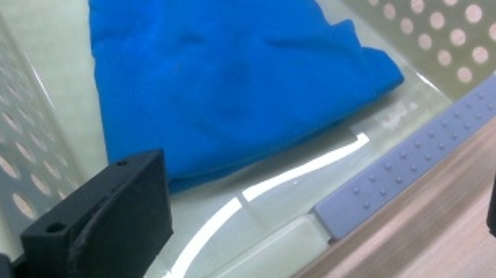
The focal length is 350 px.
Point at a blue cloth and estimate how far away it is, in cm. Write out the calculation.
Pixel: (231, 73)
Edge pixels: (96, 71), (356, 41)
Span in the image = √((356 − 96)² + (71 − 41)²) = 262 px
True span ≈ 14.3 cm
Depth = focal length × true span / span in the image = 350 × 14.3 / 262 = 19.1 cm
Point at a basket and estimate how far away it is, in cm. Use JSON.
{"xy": [470, 17], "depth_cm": 17.6}
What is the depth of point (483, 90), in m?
0.111
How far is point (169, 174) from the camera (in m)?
0.155
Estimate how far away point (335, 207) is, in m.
0.089
